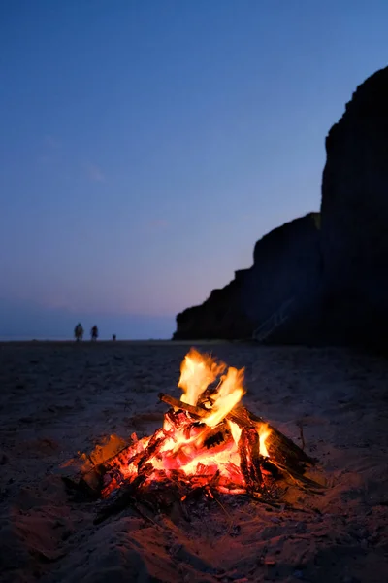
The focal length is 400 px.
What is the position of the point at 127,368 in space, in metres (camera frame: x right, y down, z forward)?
(-1.64, 1.90, 9.74)

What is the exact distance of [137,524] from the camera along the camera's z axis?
8.82 feet

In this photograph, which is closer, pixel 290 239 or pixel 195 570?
pixel 195 570

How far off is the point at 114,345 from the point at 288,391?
36.3 ft

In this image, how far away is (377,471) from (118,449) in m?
2.54

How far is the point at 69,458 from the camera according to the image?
169 inches

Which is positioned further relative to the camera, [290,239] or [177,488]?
[290,239]

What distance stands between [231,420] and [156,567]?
5.09ft

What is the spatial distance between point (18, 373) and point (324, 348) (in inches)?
405

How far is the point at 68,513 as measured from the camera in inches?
117

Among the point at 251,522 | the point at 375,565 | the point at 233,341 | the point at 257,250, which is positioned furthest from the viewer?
the point at 257,250

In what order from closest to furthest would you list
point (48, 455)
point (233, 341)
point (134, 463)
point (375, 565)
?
point (375, 565), point (134, 463), point (48, 455), point (233, 341)

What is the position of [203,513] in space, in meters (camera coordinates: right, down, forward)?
(0.07, 1.65, 2.95)

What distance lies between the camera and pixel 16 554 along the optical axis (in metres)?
2.36

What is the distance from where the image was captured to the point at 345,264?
585 inches

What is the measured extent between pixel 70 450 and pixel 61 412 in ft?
5.37

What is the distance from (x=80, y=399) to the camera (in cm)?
687

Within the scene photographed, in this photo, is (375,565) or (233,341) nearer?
(375,565)

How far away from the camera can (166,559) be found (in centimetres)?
236

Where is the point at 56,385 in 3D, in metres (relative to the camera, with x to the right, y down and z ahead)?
(-2.70, 1.84, 7.77)

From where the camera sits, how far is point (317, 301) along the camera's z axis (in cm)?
1767

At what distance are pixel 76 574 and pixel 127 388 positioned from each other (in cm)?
570

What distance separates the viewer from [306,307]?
61.6 feet
